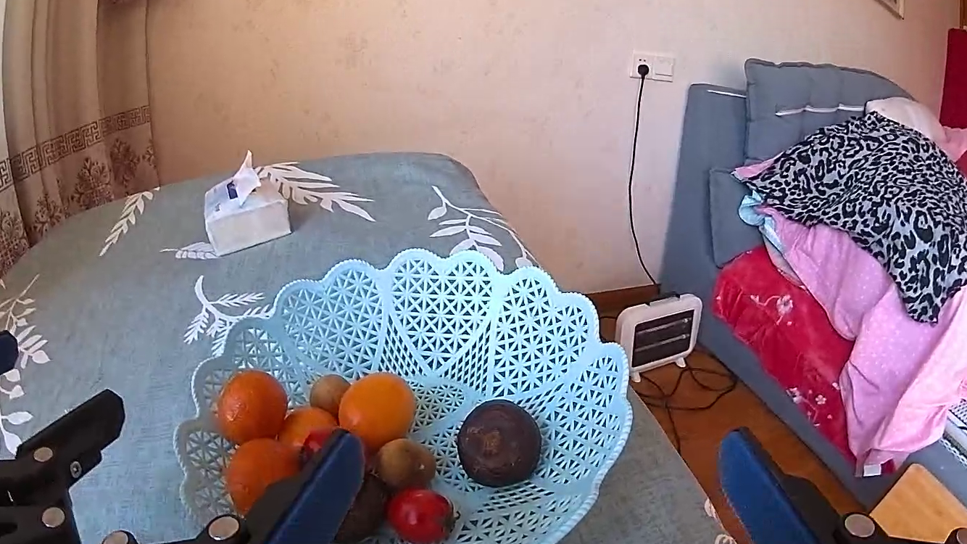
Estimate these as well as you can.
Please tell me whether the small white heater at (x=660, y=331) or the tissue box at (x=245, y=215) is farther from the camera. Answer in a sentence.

My answer is the small white heater.

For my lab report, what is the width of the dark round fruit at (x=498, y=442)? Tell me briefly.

Approximately 4.0cm.

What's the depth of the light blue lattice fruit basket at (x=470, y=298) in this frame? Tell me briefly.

Roughly 27.0cm from the viewpoint.

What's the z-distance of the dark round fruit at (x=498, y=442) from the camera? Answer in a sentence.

The dark round fruit at (x=498, y=442) sits about 19.3cm away.

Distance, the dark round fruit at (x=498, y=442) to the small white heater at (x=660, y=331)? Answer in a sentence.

I'd say 122.4cm.

